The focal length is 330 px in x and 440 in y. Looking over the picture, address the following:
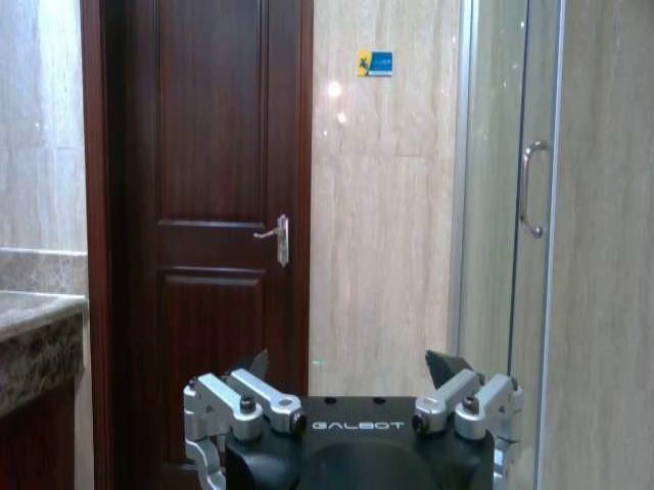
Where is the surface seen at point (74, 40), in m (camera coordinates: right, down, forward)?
(-0.962, -0.583, 1.206)

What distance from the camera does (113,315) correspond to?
1.255m

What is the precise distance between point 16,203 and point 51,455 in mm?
722

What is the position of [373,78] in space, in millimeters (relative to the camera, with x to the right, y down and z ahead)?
(141, -454, 1158)

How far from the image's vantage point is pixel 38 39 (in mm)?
1209

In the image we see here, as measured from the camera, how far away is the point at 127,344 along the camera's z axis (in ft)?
4.353

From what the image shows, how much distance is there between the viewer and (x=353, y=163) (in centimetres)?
117.7

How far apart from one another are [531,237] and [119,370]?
4.786ft

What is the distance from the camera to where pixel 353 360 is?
1218 mm

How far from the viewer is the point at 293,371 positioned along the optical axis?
121.0cm

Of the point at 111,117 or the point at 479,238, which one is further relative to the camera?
the point at 111,117

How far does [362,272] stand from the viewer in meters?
1.198

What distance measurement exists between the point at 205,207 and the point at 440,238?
90.6 cm

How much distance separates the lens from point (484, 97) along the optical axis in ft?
3.491

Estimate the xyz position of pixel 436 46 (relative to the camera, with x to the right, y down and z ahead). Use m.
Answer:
(0.360, -0.531, 1.144)

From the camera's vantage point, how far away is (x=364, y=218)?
3.893ft

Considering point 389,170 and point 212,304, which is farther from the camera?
point 212,304

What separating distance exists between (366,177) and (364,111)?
6.77 inches

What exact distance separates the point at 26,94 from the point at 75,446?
1.020 m

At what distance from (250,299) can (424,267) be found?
68.1 centimetres
